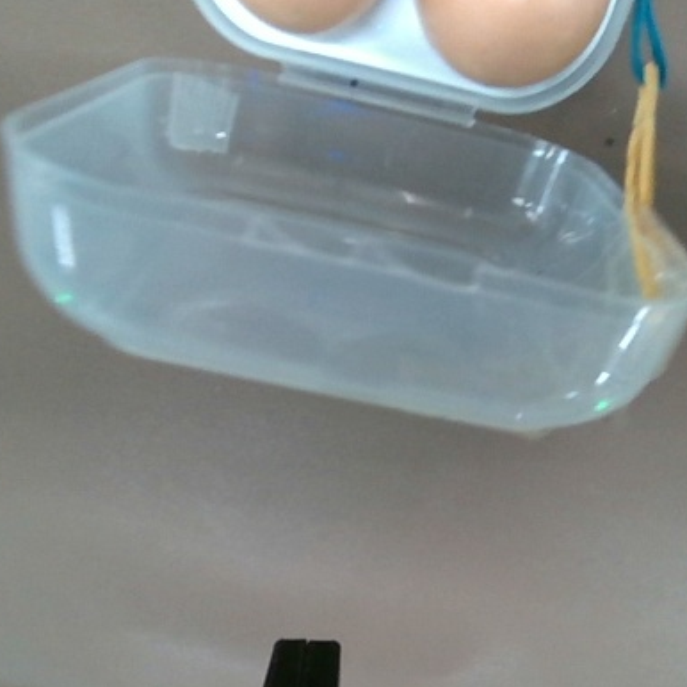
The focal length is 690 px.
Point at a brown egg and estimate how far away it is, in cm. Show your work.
Location: (504, 34)
Opposite edges: (429, 36), (593, 36)
Span in the image = 593 - 429 = 164 px
Physical span ≈ 3.5 cm
Depth = focal length × physical span / span in the image = 690 × 3.5 / 164 = 14.7 cm
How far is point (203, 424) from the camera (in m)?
0.281
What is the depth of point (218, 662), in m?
0.390
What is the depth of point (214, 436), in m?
0.284
